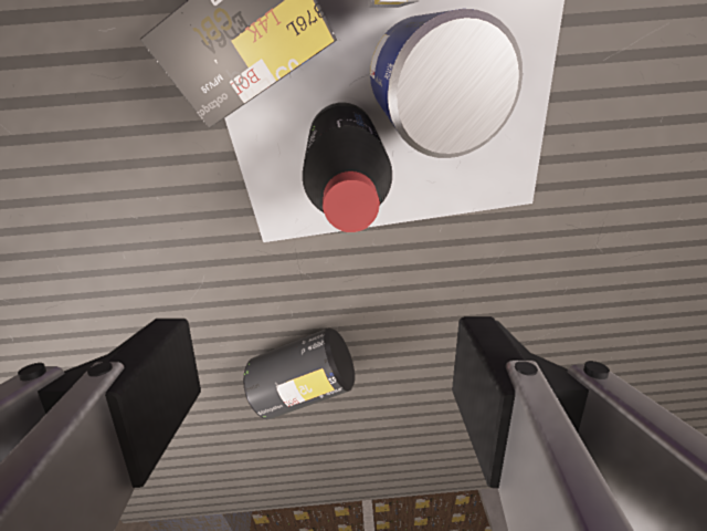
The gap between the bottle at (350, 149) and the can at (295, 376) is 6.8 inches.
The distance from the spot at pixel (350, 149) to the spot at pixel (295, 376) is 10.3 inches.
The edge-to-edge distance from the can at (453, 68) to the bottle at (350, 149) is 0.5 inches.
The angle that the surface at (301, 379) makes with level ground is 34°.
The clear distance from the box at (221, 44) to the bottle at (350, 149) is 1.4 inches.
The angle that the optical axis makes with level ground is 56°.
